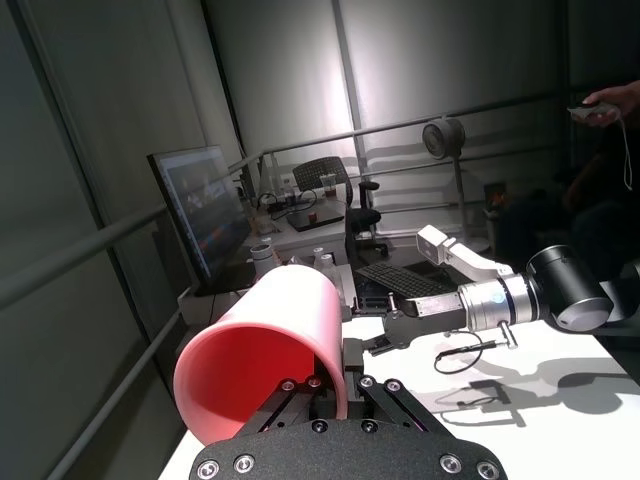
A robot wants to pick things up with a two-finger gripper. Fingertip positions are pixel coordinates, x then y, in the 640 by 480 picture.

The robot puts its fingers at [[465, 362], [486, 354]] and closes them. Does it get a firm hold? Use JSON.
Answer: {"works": false, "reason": "finger_hits_object"}

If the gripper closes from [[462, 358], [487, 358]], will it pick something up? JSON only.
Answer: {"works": false, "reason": "too_narrow"}

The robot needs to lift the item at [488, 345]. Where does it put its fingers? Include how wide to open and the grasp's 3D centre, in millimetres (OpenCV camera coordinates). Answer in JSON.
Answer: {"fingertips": [[444, 362], [507, 353]], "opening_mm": 90, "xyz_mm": [231, 173, 568]}

